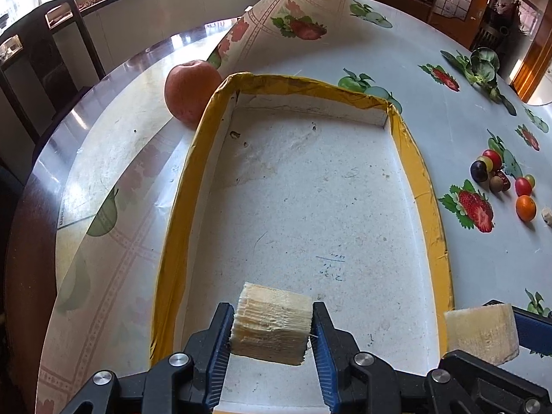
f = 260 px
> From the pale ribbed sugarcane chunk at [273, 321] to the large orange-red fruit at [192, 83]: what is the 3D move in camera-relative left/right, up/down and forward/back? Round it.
0.08 meters left, then 0.19 meters up, then 0.13 meters forward.
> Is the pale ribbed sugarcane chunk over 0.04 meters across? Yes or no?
No.
